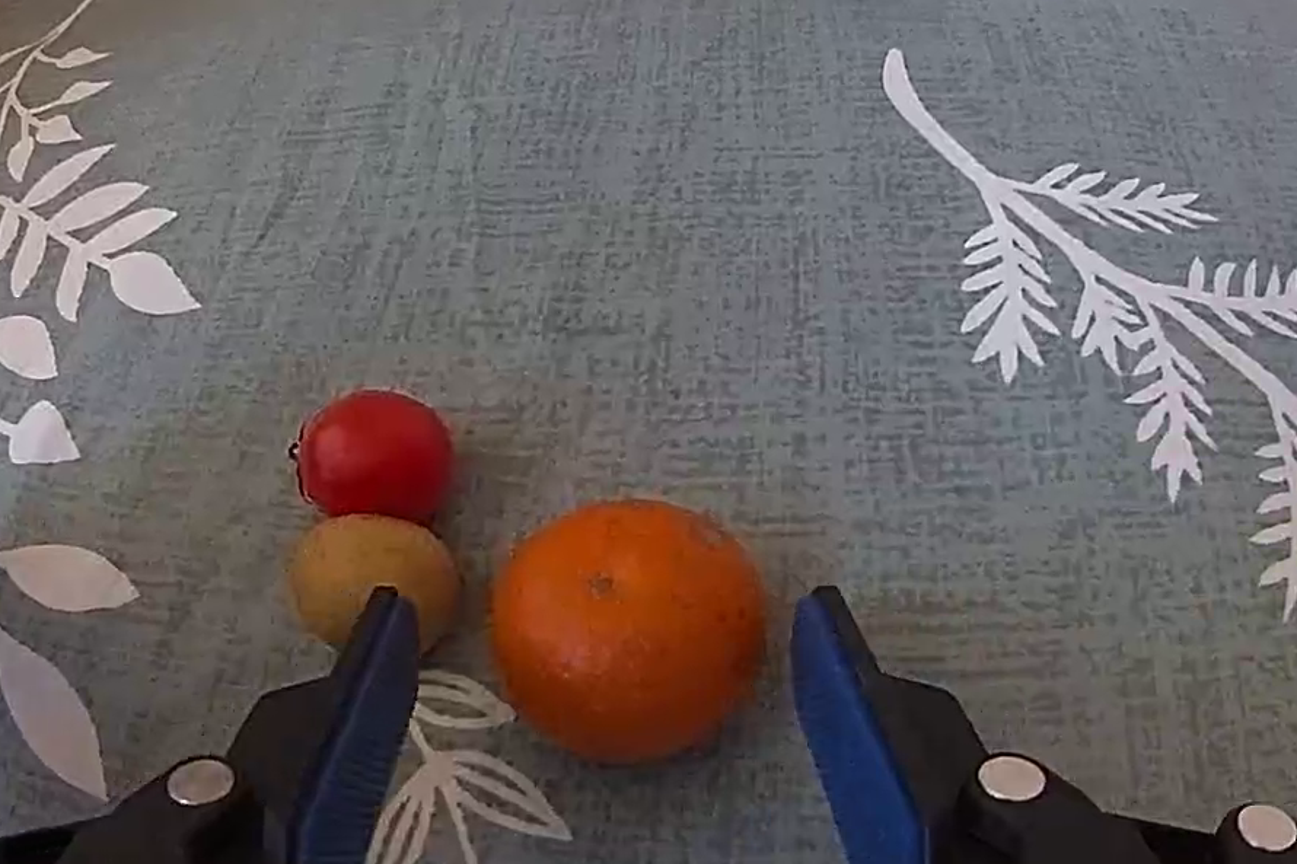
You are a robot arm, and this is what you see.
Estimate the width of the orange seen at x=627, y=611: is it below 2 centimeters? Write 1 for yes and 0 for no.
0
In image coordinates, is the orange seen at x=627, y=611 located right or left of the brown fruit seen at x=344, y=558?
right
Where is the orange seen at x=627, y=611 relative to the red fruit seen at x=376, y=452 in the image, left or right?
right
